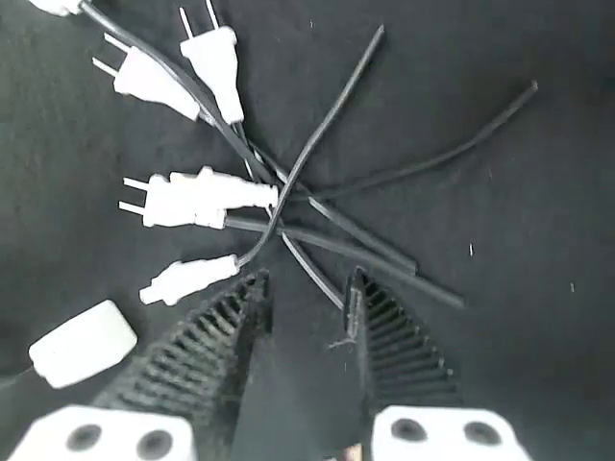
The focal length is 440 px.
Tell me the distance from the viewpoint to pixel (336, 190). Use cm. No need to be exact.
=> 21 cm
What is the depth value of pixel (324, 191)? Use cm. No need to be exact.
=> 21 cm
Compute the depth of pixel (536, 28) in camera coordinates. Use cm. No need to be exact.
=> 18 cm
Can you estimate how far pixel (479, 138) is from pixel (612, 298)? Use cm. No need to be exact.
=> 10 cm
